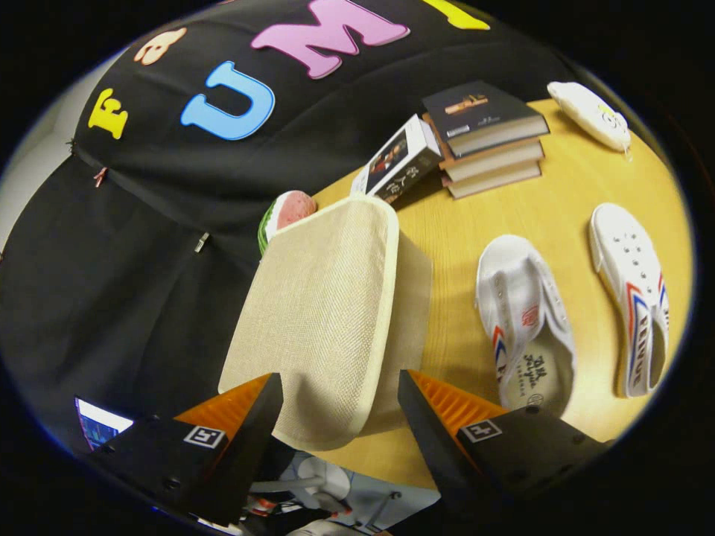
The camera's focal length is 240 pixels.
The wooden table seen at (453, 231) has a depth from the camera of 36.4 cm.
Relative to the camera, the point at (231, 146) sits at a depth of 65.4 cm.
From the lens, the point at (498, 165) is about 29.4 cm away.
Measured from the camera, the point at (350, 147) is 69.6 cm away.
The camera's distance to the point at (450, 301) comes out to 31.0 cm.
In camera coordinates, the point at (509, 225) has a depth of 29.6 cm.
Of the point at (195, 218) and the point at (453, 139), the camera is farther from the point at (195, 218).
